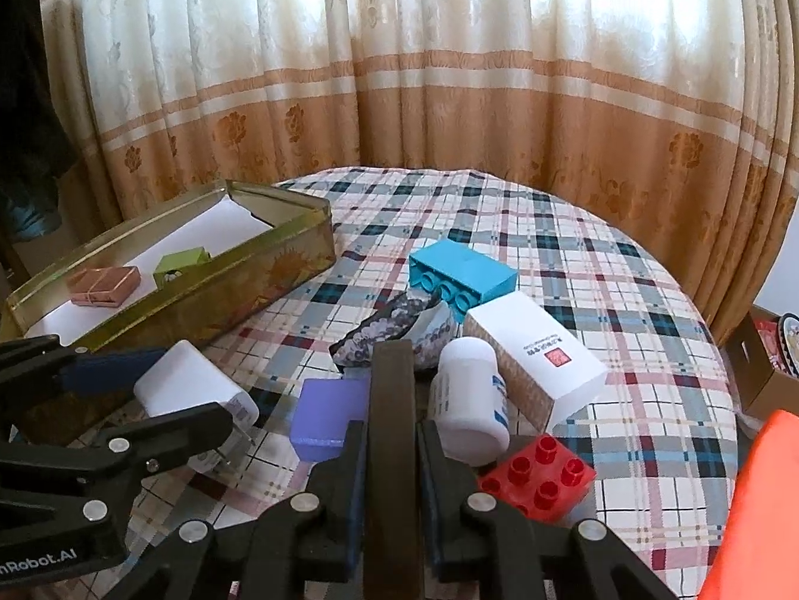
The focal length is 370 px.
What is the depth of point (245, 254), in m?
0.22
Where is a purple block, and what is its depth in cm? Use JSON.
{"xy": [328, 403], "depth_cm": 16.5}
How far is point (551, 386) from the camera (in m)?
0.15
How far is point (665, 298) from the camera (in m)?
0.22
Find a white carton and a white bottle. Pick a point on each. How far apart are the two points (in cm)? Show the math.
White carton: pixel (554, 376), depth ≈ 15.6 cm
White bottle: pixel (467, 389), depth ≈ 14.6 cm
Gap in the image plane ≈ 4.4 cm
Depth gap = 15.6 - 14.6 = 1.0 cm
Distance = √(gap in the image plane² + depth gap²) = √(4.4² + 1.0²) = 4.5 cm
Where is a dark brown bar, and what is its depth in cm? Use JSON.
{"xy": [391, 521], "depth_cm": 9.9}
